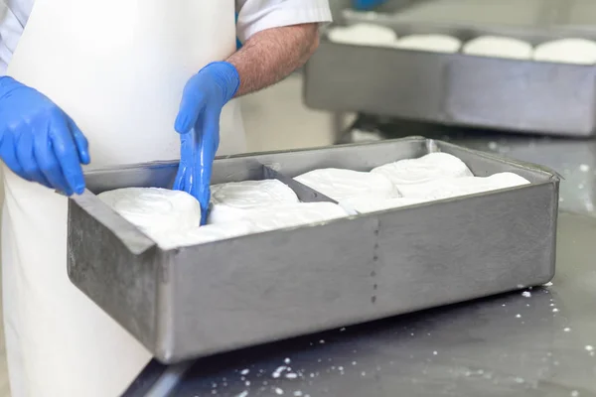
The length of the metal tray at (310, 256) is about 0.58 meters.
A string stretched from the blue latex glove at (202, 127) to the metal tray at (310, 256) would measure 0.33 meters.
